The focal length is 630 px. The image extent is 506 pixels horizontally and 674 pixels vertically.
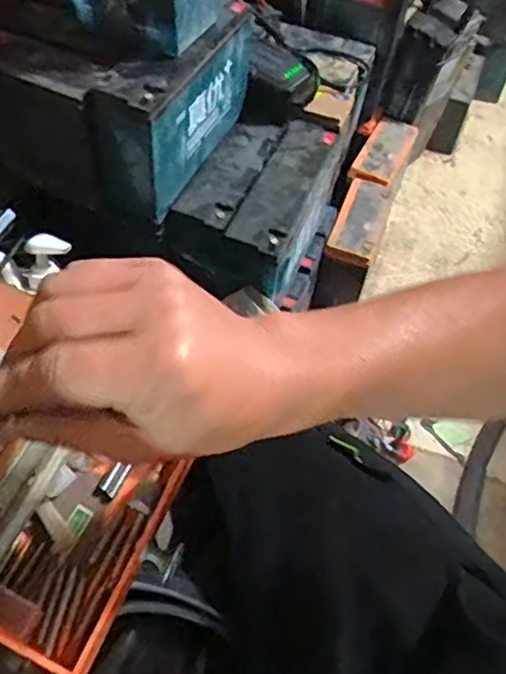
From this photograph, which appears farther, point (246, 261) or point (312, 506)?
point (246, 261)

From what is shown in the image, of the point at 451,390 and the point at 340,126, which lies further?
the point at 340,126

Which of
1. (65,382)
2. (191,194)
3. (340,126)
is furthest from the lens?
(340,126)

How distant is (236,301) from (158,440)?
22.55 inches

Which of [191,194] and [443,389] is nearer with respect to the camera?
[443,389]

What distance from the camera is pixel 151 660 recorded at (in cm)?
56.1

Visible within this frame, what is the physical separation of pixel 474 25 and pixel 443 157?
1.133 feet

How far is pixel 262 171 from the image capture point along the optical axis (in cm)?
83.1

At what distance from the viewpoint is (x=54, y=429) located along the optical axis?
9.57 inches

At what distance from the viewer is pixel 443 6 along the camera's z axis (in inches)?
39.22

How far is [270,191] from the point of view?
2.652 feet

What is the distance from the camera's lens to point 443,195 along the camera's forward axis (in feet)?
4.18

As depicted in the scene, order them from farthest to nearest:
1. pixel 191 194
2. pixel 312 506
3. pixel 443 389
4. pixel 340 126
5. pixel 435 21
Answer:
pixel 435 21 → pixel 340 126 → pixel 191 194 → pixel 312 506 → pixel 443 389

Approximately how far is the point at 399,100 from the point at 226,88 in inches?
17.92

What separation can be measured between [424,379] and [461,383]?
0.03 m

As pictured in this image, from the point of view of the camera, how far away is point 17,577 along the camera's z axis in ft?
1.15

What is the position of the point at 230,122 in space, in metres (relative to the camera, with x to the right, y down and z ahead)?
(-0.031, -0.296, 0.839)

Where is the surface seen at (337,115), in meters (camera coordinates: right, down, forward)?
(0.125, -0.328, 0.904)

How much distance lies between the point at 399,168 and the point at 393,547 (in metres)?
0.73

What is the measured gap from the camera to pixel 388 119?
1131 mm

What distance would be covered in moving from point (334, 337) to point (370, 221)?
0.75m

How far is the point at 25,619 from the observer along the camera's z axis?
0.34 metres

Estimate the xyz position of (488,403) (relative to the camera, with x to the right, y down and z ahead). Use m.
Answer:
(0.129, 0.035, 0.363)
